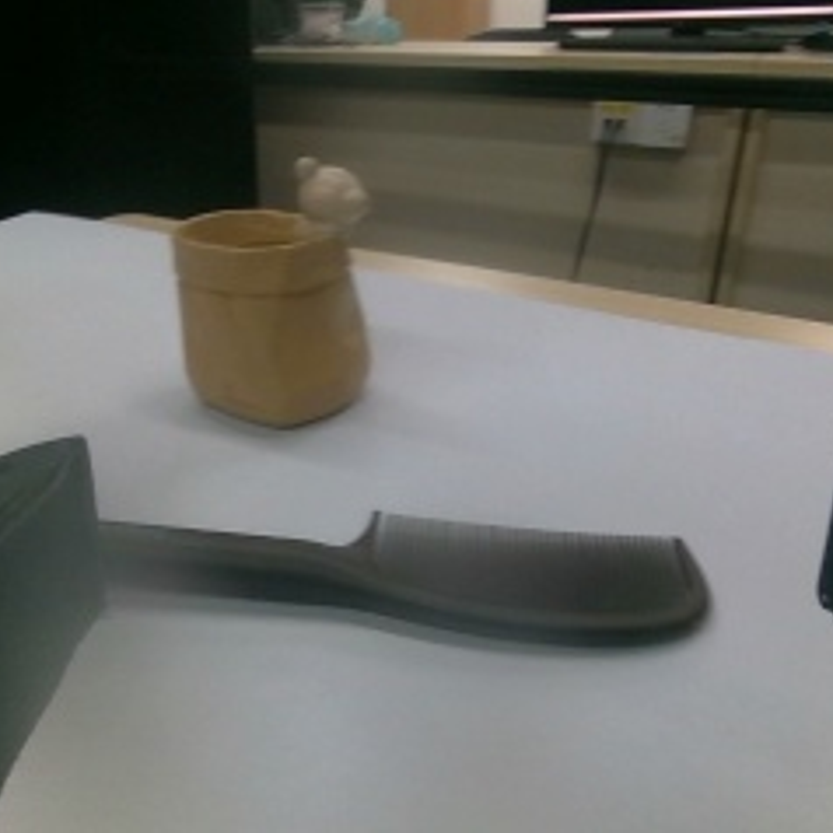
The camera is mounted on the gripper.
Question: What would you say the width of the tan fabric cup is? Measure in cm. Leave out the unit.
Answer: 7.6

